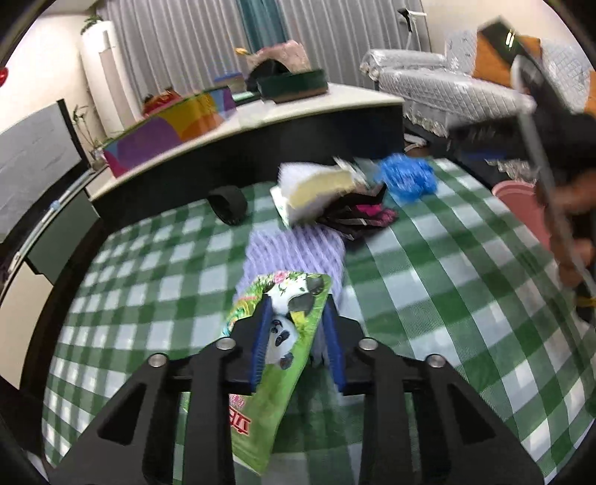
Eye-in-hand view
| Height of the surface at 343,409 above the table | 0.000 m |
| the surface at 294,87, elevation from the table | 0.127 m |
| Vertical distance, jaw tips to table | 0.047 m |
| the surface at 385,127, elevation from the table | 0.058 m |
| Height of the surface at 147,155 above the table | 0.111 m |
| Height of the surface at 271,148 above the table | 0.058 m |
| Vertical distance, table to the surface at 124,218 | 0.028 m |
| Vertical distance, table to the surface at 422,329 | 0.000 m |
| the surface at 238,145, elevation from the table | 0.075 m |
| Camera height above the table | 0.160 m |
